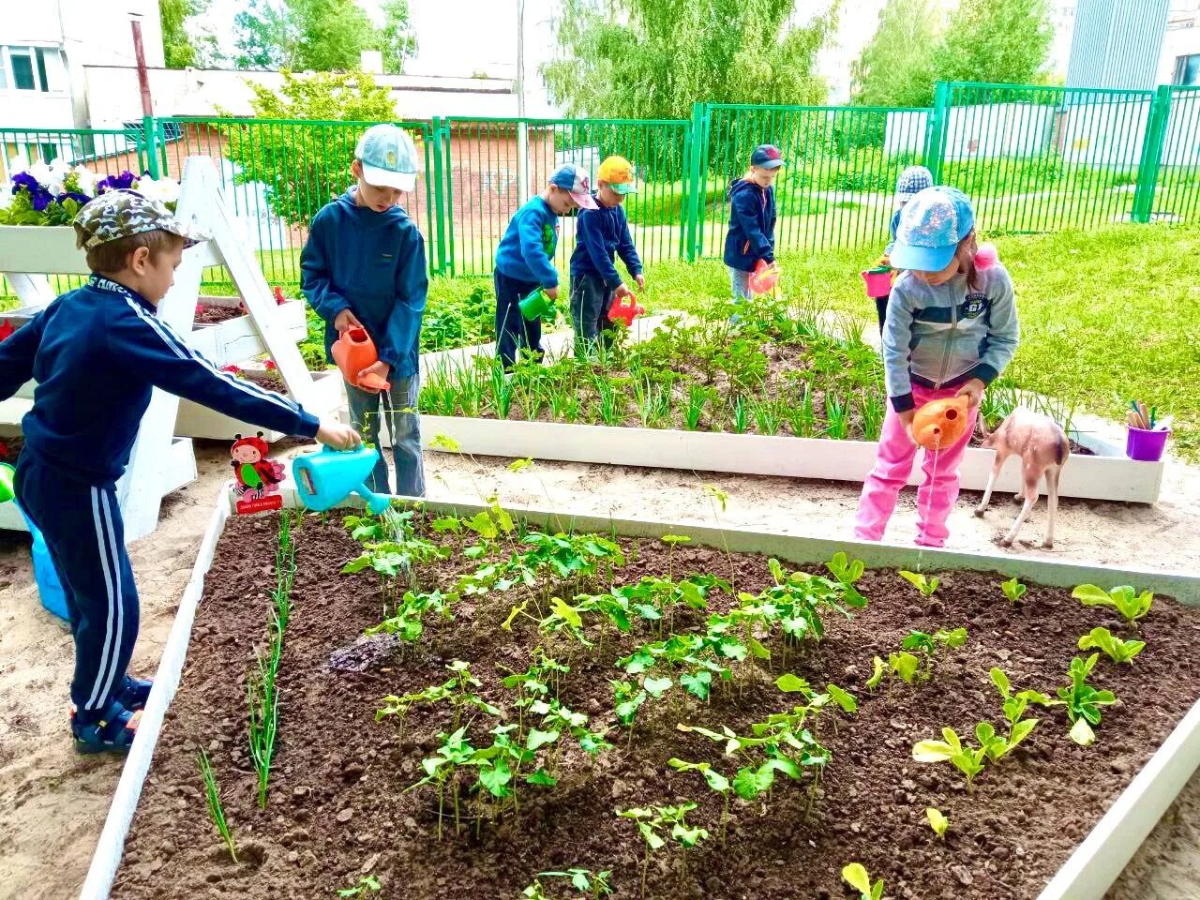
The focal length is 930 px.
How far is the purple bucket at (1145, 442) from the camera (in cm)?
412.9
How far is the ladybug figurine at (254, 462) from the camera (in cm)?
301.2
